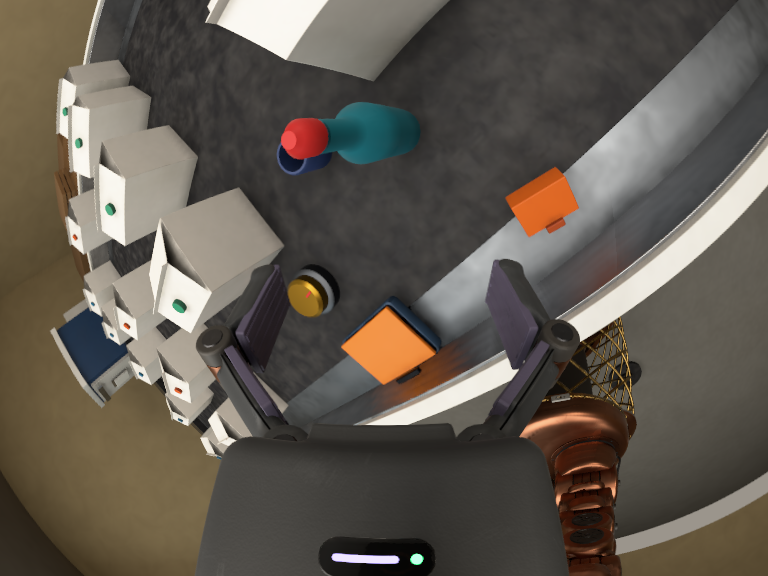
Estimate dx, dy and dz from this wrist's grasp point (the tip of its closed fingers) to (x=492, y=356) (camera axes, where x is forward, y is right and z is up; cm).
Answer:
(27.4, 15.9, -10.4)

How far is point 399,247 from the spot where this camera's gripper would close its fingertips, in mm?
385

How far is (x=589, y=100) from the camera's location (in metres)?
0.281

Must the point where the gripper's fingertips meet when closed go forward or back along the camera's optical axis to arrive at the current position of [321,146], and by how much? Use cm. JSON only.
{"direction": "forward", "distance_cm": 9.3}

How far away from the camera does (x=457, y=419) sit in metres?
1.976

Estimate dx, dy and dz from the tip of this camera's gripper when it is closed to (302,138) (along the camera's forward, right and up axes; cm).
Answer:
(7.4, -6.6, 11.6)

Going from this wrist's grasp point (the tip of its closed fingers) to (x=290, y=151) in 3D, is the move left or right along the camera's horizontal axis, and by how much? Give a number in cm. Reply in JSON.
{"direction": "left", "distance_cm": 7.8}

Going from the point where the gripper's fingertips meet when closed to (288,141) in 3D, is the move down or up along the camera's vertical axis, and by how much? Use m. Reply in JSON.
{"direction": "up", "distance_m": 0.115}

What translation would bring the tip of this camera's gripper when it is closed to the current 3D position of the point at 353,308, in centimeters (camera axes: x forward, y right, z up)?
(49.0, -6.6, -4.6)

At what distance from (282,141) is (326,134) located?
1.51 inches

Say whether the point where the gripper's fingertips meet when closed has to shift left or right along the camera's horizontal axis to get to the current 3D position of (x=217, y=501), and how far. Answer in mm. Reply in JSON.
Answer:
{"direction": "left", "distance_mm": 33}

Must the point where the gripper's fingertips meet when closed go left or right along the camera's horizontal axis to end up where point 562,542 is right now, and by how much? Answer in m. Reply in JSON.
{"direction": "right", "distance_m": 0.031}

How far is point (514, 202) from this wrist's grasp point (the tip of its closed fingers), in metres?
0.313

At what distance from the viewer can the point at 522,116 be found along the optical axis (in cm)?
33.5

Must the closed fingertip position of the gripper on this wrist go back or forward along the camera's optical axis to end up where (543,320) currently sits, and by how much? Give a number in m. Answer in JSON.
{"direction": "back", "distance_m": 0.041}

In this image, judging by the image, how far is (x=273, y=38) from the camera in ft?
0.657

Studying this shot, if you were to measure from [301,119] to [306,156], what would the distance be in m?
0.033

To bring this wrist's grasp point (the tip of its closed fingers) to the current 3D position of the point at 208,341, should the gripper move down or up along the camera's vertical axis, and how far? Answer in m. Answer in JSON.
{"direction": "down", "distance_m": 0.022}

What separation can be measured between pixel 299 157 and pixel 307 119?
0.034 meters

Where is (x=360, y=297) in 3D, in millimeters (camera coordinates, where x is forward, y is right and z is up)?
(604, -48, -19)
